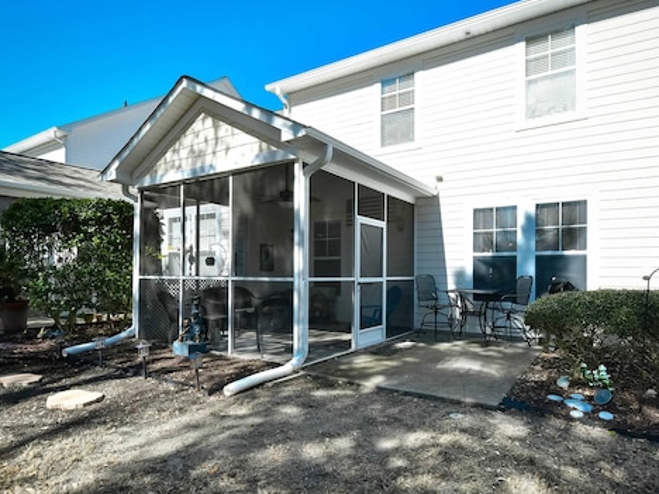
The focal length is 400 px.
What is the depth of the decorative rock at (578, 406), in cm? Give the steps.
Opposite edges: (564, 399), (593, 410)
Physical span ≈ 27.1 cm
Apparent span = √((593 - 564)² + (410 - 399)²) = 31 px
Depth = focal length · physical span / apparent span = 400 · 27.1 / 31 = 349.7 cm
